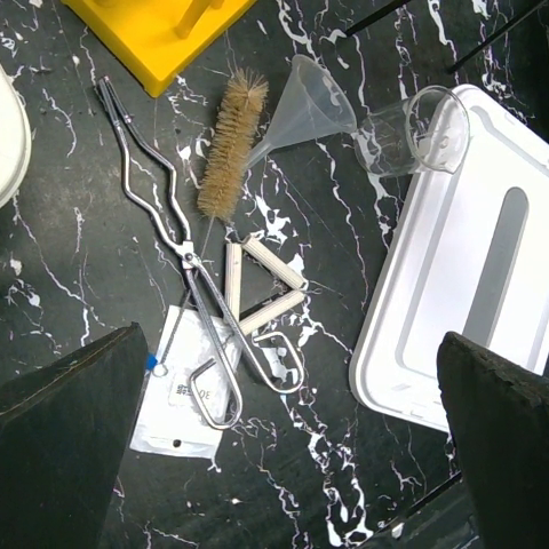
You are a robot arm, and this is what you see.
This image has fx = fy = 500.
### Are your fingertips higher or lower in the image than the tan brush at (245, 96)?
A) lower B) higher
A) lower

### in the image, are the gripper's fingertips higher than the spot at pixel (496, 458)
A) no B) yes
B) yes

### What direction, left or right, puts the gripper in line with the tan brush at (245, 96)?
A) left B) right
A) left

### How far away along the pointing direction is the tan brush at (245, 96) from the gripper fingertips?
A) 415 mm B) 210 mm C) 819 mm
B) 210 mm

